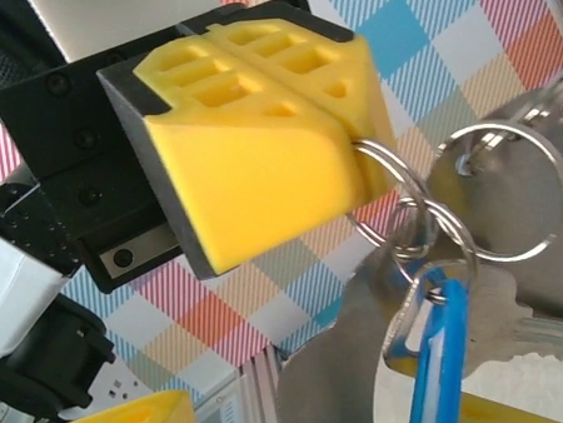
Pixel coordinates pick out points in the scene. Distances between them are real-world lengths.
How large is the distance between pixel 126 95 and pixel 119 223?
0.06m

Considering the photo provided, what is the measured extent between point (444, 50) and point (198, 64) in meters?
0.72

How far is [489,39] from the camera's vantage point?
2.453ft

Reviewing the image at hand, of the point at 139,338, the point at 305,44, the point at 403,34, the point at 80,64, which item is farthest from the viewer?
the point at 139,338

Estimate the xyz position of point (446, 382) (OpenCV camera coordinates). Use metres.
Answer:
(0.023, 0.023, 0.066)

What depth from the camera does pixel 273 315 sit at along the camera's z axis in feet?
2.90

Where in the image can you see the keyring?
[382, 173]

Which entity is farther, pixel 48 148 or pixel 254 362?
pixel 254 362

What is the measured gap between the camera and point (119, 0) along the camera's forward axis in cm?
13.8

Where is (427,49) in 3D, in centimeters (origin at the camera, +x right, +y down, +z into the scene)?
(21.9, -24.2, 73.8)

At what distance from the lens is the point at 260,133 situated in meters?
0.08

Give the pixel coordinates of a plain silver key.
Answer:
(551, 331)

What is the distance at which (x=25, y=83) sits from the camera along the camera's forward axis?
0.13m

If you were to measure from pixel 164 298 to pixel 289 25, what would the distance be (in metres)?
0.76

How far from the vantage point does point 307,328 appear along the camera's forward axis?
0.91 metres

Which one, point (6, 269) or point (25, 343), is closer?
point (6, 269)

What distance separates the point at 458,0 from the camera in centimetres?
71.7

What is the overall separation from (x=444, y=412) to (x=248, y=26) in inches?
3.77

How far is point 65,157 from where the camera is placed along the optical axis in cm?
13.4
